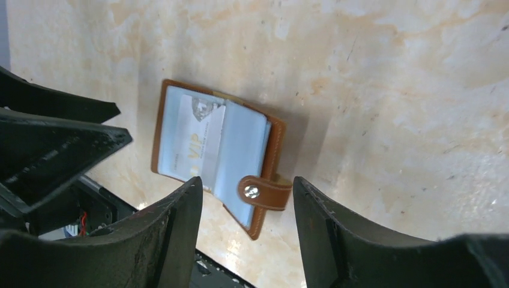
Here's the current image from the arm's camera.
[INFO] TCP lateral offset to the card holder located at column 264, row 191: right 1.1 centimeters
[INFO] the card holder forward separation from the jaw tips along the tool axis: 1.2 centimeters
